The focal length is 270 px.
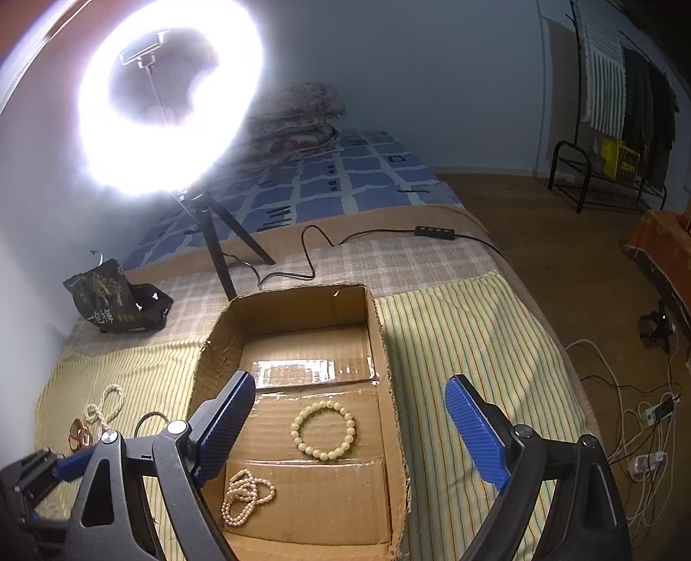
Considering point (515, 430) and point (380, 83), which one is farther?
point (380, 83)

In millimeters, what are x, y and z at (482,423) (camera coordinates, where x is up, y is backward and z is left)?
(-43, -77, -47)

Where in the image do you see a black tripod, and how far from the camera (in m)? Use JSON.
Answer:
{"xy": [216, 250], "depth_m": 0.344}

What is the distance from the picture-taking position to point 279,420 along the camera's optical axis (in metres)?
0.24

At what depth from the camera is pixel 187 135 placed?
0.23 meters

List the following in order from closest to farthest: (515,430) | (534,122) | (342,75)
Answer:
1. (515,430)
2. (342,75)
3. (534,122)

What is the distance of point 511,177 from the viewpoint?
1.46m

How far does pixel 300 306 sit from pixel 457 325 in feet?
0.60

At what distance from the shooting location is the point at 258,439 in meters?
0.23

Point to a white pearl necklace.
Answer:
(104, 404)

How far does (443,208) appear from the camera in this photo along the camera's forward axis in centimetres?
50.7

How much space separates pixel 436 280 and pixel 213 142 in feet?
1.13

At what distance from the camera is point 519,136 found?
50.03 inches

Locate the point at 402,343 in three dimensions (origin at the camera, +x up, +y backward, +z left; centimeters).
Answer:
(-4.8, -29.0, -6.1)

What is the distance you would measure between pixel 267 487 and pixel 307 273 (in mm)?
303

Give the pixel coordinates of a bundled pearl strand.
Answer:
(246, 497)

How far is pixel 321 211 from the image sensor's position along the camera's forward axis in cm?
58.4

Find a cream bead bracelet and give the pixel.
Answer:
(323, 428)

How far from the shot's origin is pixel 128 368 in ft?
1.01

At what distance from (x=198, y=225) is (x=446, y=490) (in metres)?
0.43

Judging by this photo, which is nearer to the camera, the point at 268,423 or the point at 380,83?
the point at 268,423

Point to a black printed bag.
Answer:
(115, 302)

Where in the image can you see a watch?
(80, 436)
